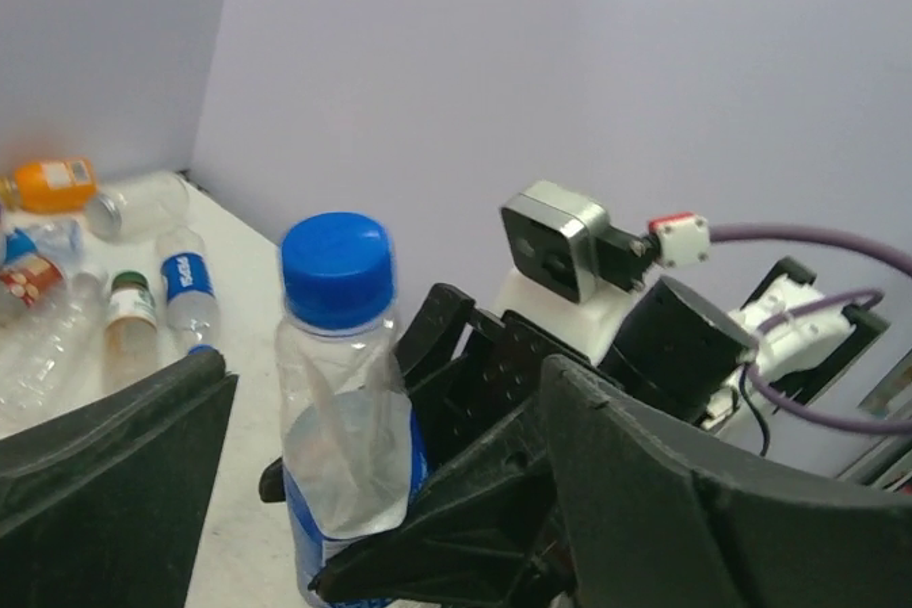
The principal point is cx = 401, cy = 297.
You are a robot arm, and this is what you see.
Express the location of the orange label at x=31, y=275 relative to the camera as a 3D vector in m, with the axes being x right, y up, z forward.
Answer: (-0.383, 0.022, 0.601)
